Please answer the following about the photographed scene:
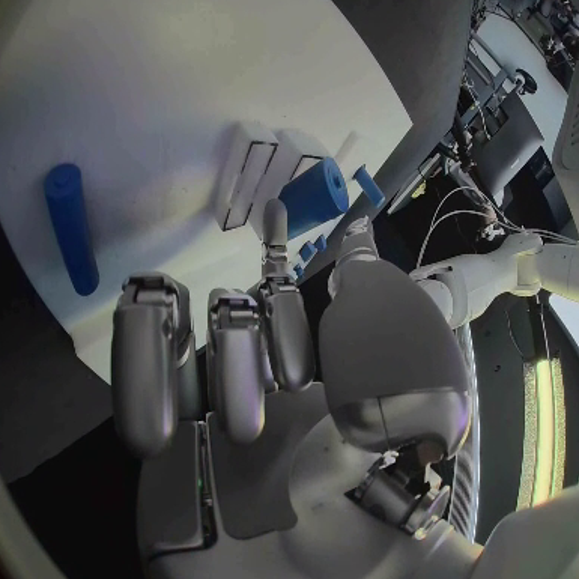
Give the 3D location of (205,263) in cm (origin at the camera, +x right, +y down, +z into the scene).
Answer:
(-7.0, -1.6, 16.1)

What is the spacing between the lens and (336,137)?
0.470 ft

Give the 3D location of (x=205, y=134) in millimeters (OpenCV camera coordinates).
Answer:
(-40, -56, 78)

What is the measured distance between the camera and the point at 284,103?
9.1 cm

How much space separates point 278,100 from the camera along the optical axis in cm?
8.7

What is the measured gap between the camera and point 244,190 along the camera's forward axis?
0.357 ft

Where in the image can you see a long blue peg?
[69,224]

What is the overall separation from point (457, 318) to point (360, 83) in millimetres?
351

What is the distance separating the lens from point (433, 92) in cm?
18.3

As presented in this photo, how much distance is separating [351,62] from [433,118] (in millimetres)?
330

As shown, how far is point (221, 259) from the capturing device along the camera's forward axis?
175 mm

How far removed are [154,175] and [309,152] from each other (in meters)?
0.08

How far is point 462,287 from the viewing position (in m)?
0.28

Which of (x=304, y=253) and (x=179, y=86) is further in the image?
(x=304, y=253)

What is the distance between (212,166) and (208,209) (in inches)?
1.09

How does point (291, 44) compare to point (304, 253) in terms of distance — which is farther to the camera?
point (304, 253)

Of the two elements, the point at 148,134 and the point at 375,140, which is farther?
the point at 375,140

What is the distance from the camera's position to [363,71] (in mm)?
99
